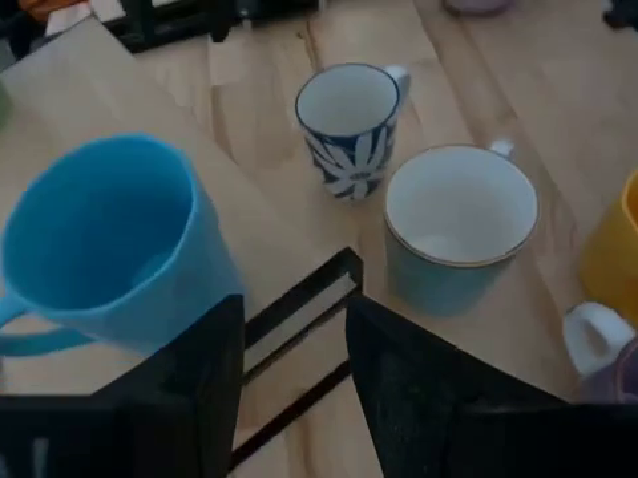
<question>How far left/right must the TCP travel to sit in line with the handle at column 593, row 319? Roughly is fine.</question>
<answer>right by 19 cm</answer>
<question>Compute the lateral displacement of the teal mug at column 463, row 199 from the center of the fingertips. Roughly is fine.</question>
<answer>right by 12 cm</answer>
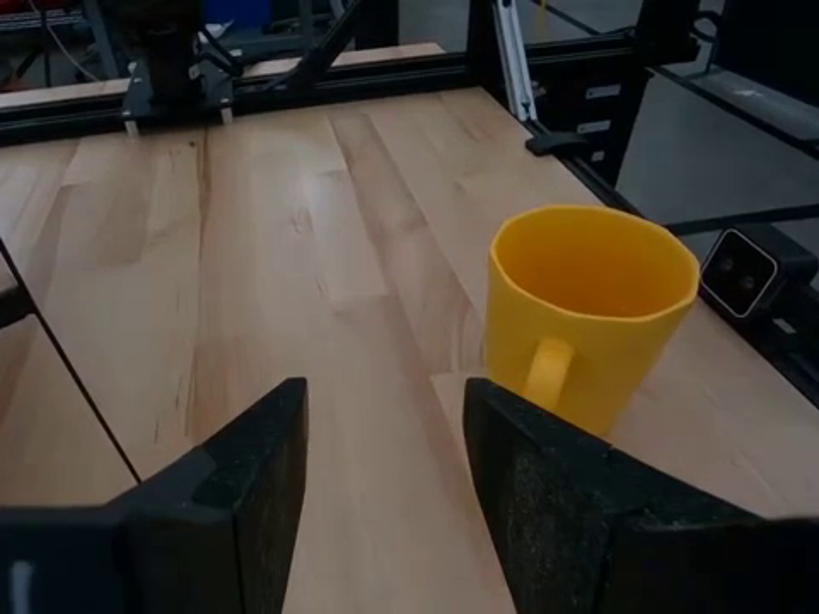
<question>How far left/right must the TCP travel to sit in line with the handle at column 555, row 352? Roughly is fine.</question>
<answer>right by 7 cm</answer>
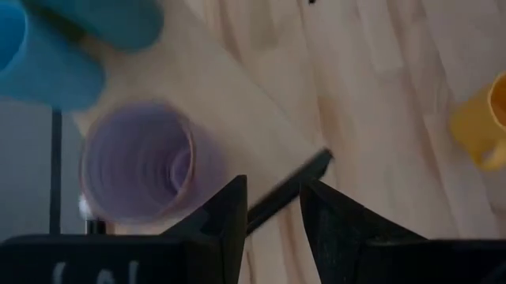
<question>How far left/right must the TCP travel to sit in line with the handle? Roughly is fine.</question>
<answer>right by 24 cm</answer>
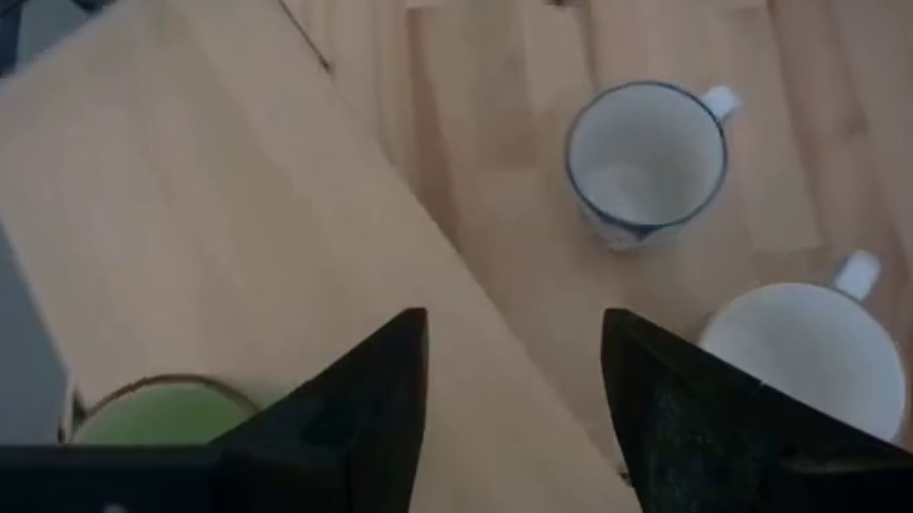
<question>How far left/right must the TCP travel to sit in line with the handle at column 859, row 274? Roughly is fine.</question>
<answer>right by 24 cm</answer>
